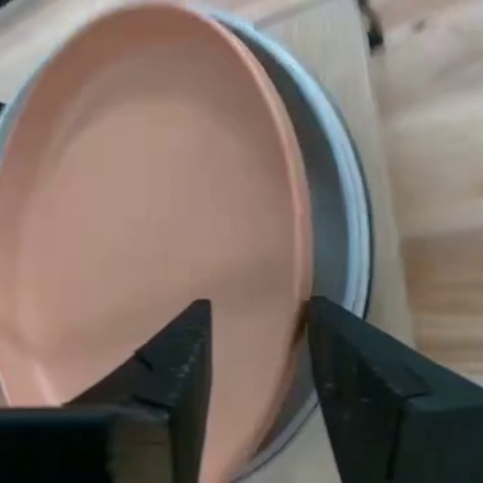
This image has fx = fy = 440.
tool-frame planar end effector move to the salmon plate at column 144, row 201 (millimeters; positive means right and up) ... [-42, 7]
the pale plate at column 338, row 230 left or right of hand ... right
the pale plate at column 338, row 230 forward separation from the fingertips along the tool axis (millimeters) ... 23
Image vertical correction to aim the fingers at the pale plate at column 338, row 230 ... up
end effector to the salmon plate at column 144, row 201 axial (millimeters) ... 81
